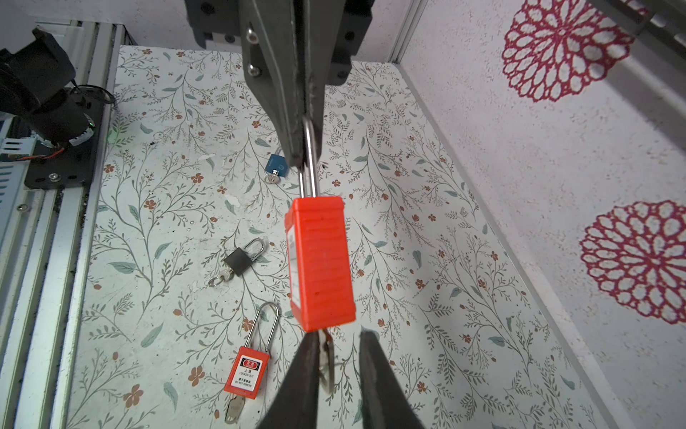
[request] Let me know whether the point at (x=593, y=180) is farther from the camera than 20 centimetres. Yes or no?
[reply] Yes
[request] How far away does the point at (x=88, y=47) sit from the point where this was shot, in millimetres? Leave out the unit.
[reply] 491
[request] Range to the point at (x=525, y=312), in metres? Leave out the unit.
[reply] 0.453
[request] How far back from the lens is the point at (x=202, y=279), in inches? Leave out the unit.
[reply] 13.6
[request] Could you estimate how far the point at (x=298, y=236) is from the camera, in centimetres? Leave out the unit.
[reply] 9.0
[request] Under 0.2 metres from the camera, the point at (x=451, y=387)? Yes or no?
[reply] No
